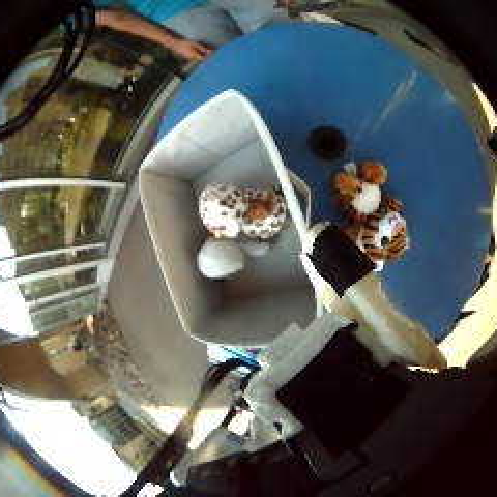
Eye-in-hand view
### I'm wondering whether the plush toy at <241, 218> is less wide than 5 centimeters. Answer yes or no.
no

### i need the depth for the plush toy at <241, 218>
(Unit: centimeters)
about 23.8 centimeters

